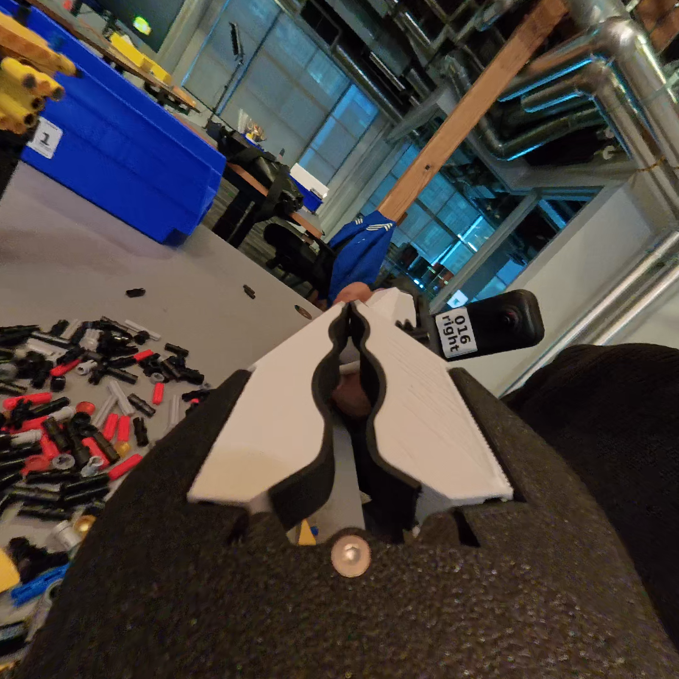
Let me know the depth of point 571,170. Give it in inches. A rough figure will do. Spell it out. one hundred twenty-four inches
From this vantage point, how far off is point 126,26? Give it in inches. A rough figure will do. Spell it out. one hundred sixty-nine inches
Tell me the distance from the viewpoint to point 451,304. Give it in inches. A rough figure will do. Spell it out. one hundred seventy-five inches
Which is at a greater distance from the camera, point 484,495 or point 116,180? point 116,180
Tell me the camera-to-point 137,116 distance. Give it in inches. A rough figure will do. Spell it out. twelve inches
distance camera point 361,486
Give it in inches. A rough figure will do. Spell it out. twelve inches
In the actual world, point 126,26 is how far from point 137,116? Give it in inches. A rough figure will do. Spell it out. two hundred thirty-two inches
